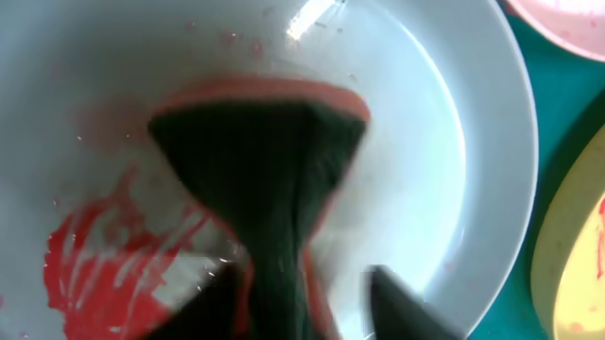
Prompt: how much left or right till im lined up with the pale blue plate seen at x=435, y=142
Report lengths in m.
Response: right 0.045 m

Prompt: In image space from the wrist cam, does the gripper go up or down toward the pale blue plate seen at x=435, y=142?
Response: up

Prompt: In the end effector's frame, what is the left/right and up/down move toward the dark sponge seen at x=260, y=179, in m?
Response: left 0.009 m; up 0.039 m

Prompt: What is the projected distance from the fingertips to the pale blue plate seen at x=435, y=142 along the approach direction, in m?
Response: roughly 0.026 m

